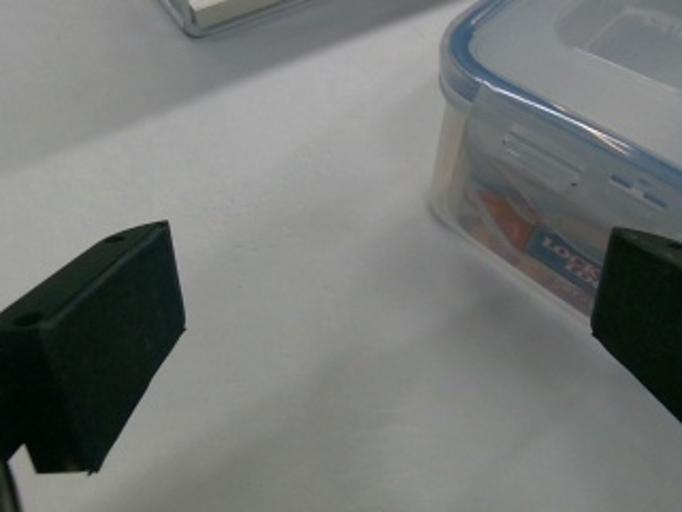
Question: please estimate depth for the point at (116,118)
Use a full sentence.
Answer: The point at (116,118) appears at a camera distance of 20.3 centimeters.

Question: Out of the point at (105,154) and the point at (116,361), which is closer in? Use a full sentence.
Answer: The point at (105,154) and the point at (116,361) differ in depth, and the closer of them is the point at (116,361).

Question: Along the camera's depth axis, how much farther is the point at (79,54) than the point at (499,272)? Use a full sentence.
Answer: The depth offset of the point at (79,54) relative to the point at (499,272) is 6.9 centimeters.

Question: Find the real distance, not the image one, between the point at (167,124) and the point at (105,154). Use a full sentence.
Answer: The direct distance between the point at (167,124) and the point at (105,154) works out to 2.8 centimeters.

Question: I'd like the distance from the camera to the point at (167,124). Use a full sentence.
Answer: The camera is separated from the point at (167,124) by 20.1 centimeters.

Question: What distance separates the point at (499,272) from the point at (190,252)? Use a full sentence.
Answer: The distance from the point at (499,272) to the point at (190,252) is 10.9 centimeters.

Question: depth of the point at (190,252)
Use a full sentence.
Answer: The estimated depth of the point at (190,252) from the camera is 16.6 centimeters.

